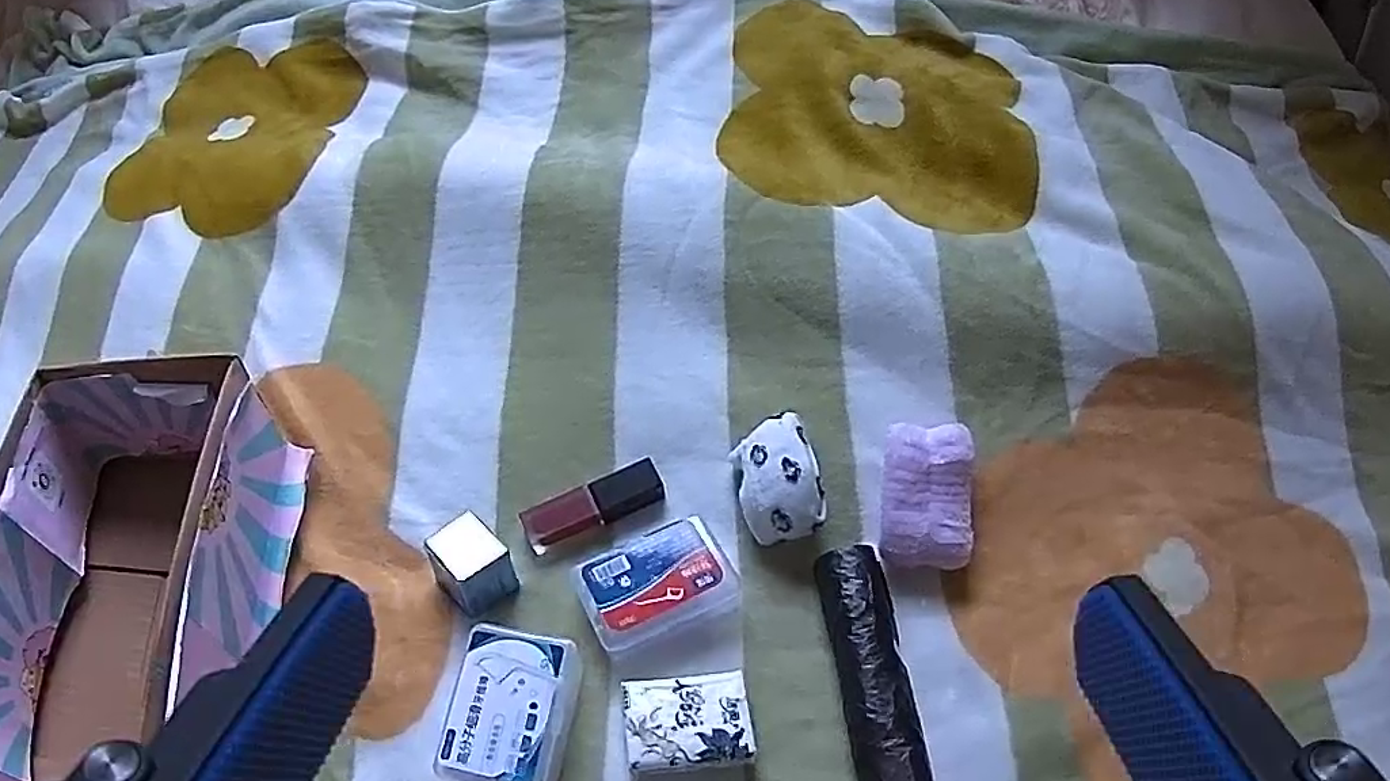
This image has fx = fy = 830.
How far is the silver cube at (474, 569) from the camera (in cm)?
45.0
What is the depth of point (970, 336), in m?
0.50
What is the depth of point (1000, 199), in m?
0.56
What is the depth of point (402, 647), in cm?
41.1
